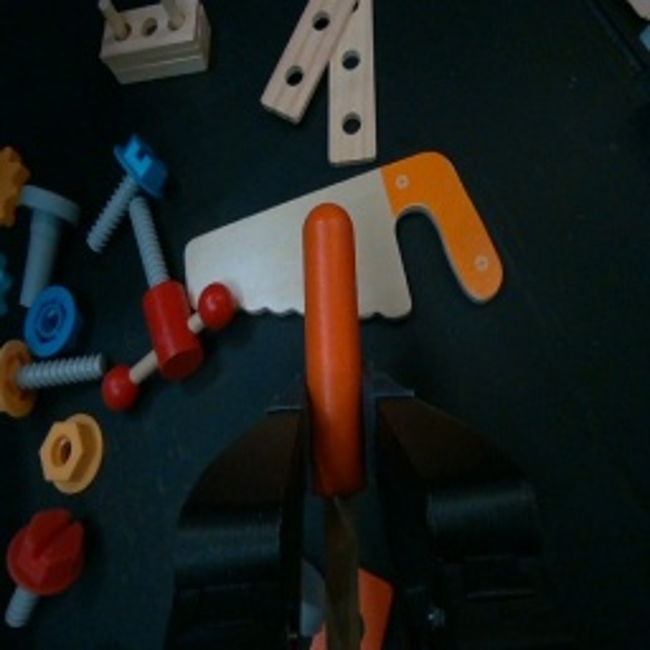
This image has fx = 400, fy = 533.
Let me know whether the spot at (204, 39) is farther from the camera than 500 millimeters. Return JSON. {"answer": false}
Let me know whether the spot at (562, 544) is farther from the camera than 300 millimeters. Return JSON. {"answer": false}
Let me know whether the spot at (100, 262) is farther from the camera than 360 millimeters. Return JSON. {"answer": false}
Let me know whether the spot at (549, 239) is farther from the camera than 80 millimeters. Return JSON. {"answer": true}
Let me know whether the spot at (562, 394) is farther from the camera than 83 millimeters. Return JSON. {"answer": true}
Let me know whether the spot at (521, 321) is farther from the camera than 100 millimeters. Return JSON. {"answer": true}
